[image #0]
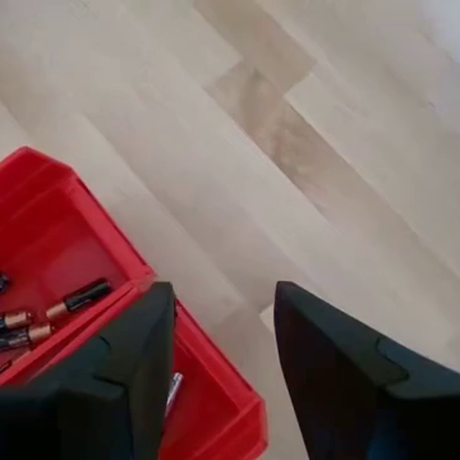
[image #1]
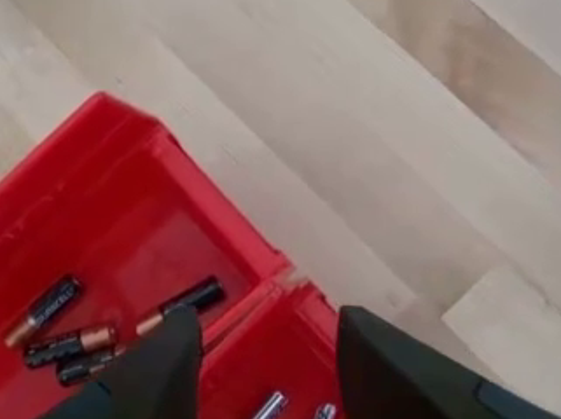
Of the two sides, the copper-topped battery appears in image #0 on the left.
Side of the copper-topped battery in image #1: left.
